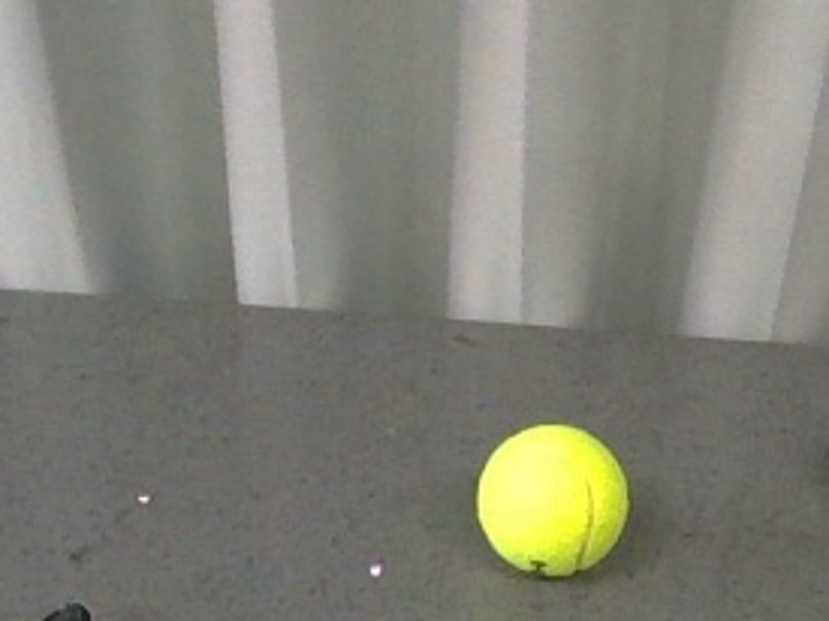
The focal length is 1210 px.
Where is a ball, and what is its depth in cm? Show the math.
Location: (553, 492)
Endpoints: (477, 501), (628, 501)
Span in pixels = 628 - 477 = 151 px
Physical span ≈ 6.7 cm
Depth = focal length · physical span / span in pixels = 1210 · 6.7 / 151 = 53.7 cm
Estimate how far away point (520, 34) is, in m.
0.666
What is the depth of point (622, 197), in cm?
73.8
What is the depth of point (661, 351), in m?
0.744
